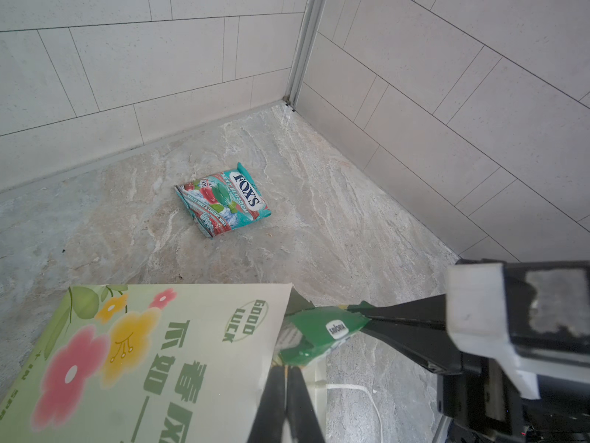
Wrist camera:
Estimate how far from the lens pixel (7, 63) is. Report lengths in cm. 32.9 cm
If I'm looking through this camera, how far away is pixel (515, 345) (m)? 0.089 m
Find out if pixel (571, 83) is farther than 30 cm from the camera Yes
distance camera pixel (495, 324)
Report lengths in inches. 3.7 in
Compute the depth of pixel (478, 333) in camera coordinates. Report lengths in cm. 9.7 cm
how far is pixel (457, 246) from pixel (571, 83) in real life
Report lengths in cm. 35.9 cm
